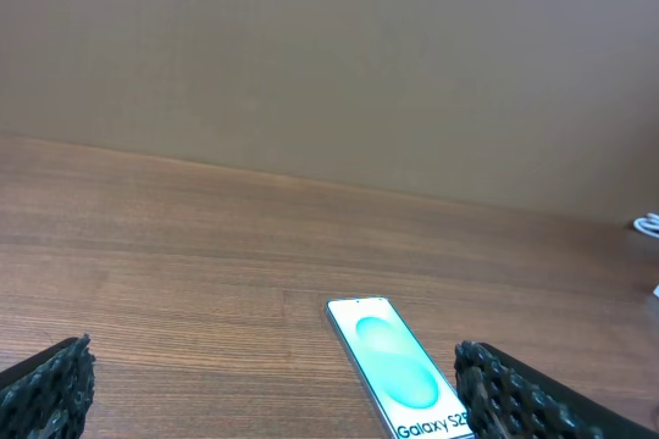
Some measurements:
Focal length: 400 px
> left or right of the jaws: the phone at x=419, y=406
Right
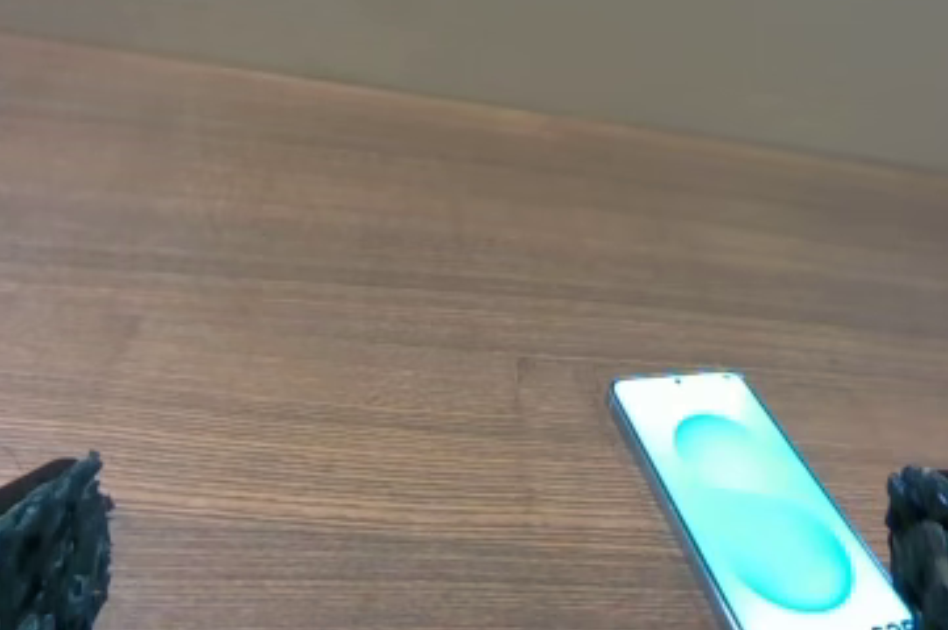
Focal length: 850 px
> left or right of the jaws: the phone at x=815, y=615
Right
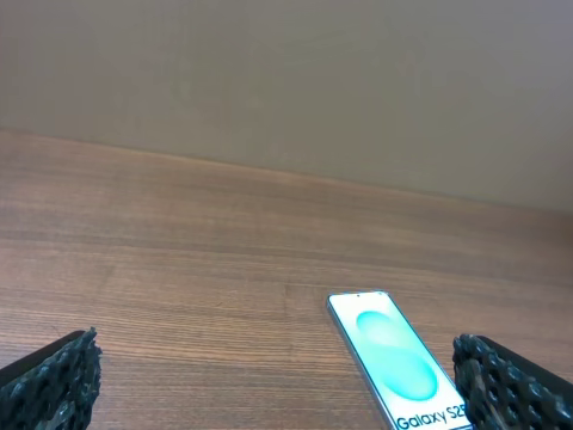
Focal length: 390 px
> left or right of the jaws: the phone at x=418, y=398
Right
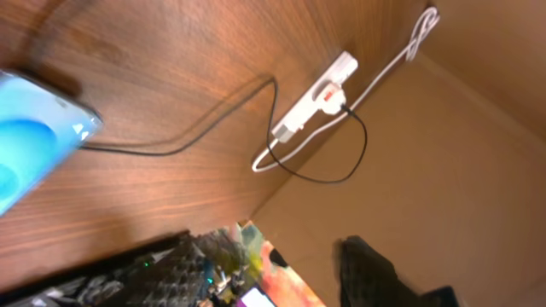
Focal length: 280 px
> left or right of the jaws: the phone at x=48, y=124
Left
